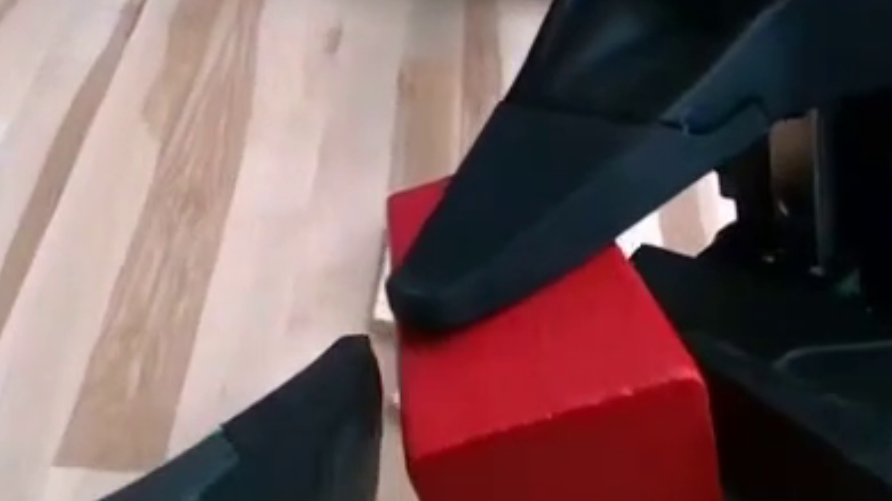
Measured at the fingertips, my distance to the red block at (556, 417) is 3.6cm.
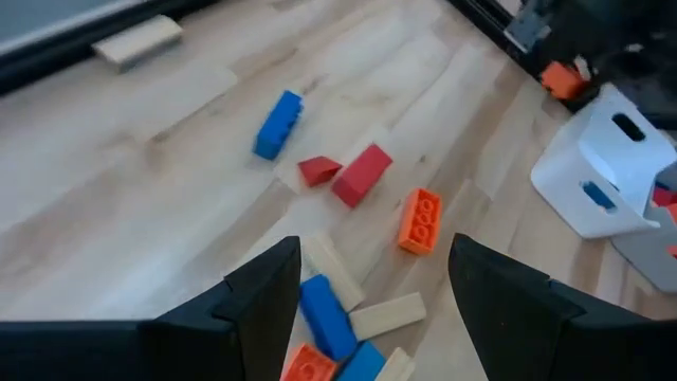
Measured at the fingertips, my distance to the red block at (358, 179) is 22.8cm.
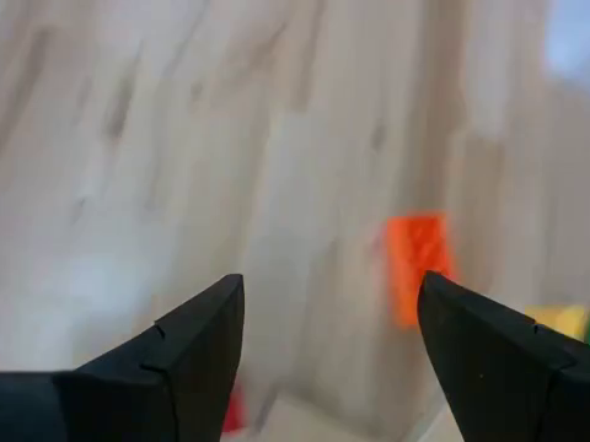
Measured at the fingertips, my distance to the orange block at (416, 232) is 14.4cm.
